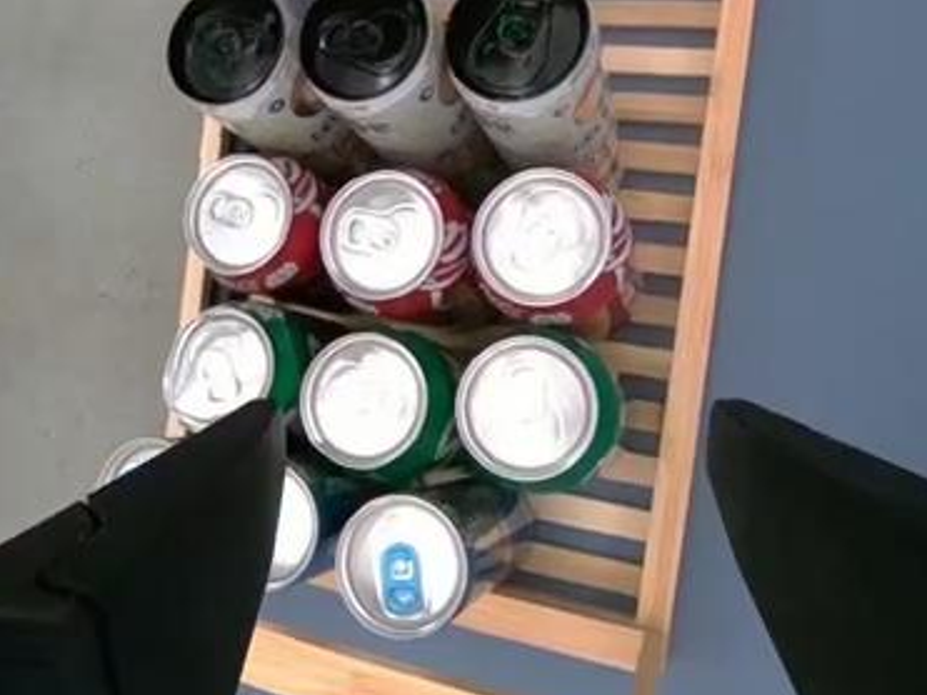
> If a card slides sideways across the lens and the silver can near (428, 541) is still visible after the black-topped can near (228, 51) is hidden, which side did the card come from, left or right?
left
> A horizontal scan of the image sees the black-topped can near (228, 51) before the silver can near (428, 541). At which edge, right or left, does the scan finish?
right
